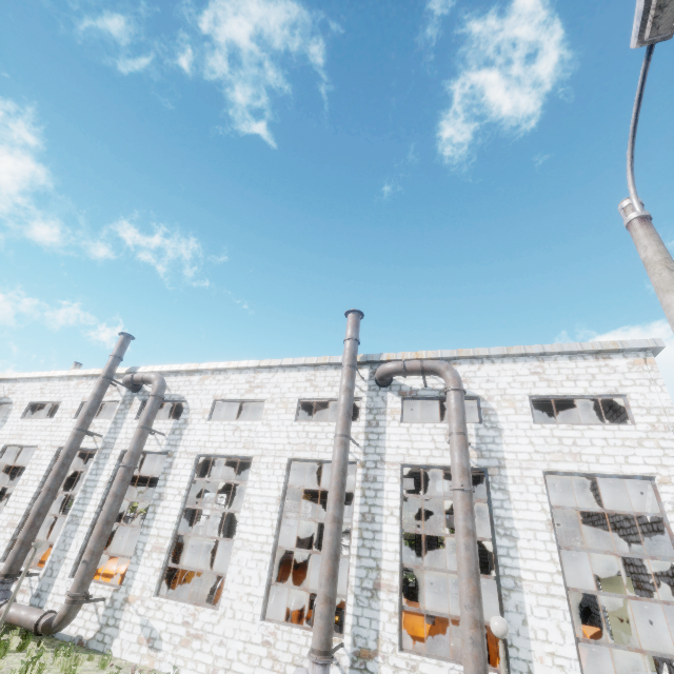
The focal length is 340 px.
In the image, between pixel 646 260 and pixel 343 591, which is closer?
pixel 646 260

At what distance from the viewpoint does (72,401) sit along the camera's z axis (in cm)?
1936

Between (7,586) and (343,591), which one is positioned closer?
(7,586)

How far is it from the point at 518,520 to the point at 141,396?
17.8 m

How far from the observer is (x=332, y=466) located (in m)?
11.7

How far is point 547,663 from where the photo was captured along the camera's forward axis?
28.2 ft

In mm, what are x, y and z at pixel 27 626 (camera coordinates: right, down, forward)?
(-11013, 10300, 12008)

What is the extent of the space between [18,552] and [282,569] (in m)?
15.7

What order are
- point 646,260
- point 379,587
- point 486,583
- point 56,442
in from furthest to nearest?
point 486,583, point 56,442, point 379,587, point 646,260

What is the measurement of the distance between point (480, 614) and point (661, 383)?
9.17m

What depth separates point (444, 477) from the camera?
27.9 m

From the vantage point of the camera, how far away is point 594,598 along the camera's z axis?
17.6m

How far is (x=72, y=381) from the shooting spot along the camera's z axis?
799 inches

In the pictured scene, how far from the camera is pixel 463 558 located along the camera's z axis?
9211 mm

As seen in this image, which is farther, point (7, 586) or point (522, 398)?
point (7, 586)

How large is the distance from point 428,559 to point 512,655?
61.4 feet

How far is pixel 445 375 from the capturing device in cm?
1209

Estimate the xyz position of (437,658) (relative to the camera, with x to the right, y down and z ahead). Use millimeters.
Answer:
(2793, 8935, 9359)

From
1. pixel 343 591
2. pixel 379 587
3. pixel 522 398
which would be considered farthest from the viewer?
pixel 343 591

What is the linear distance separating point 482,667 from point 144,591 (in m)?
11.7

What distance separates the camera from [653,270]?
4203 millimetres

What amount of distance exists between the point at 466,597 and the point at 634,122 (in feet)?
34.8

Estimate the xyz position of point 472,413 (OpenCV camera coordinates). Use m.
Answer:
(7.91, 4.46, 19.70)
